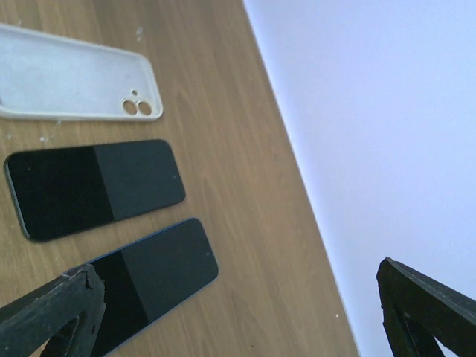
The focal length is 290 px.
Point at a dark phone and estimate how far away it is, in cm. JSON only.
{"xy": [152, 271], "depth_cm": 26.3}
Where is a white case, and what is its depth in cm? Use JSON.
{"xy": [67, 74], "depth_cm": 25.8}
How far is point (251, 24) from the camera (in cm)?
53.9
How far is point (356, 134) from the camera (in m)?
0.486
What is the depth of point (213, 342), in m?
0.299
